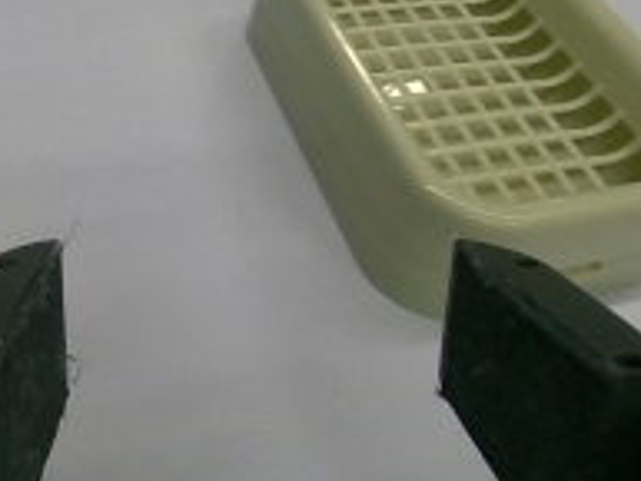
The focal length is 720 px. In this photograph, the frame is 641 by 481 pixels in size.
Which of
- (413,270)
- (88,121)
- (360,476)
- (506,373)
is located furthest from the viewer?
(88,121)

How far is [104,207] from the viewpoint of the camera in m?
0.17

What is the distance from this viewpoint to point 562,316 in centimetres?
8.6

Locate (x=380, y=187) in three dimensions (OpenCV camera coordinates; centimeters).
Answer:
(1.3, -1.2, 16.9)

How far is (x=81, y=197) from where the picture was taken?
17.3 cm

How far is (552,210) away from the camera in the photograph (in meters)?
0.16

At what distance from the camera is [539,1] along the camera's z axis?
22.7 cm

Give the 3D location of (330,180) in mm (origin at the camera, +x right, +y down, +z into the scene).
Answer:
(2, -15, 188)

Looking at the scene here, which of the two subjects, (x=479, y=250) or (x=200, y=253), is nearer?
(x=479, y=250)

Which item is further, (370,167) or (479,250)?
(370,167)

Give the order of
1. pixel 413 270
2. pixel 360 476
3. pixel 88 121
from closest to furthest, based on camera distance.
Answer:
1. pixel 360 476
2. pixel 413 270
3. pixel 88 121

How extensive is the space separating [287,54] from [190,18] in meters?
0.04

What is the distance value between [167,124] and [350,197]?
5.5 centimetres

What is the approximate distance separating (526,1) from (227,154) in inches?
4.11

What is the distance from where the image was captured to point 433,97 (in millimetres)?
201

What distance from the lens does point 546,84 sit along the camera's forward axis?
0.21 metres

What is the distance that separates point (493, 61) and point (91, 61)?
0.12 meters

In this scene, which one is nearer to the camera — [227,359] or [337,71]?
[227,359]

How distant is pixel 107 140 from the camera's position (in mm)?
187

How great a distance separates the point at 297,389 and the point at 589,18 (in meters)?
0.13

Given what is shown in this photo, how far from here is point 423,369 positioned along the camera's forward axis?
0.17 meters

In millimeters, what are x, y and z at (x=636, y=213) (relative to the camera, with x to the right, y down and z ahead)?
(67, -6, 171)

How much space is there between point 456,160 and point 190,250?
0.230 feet
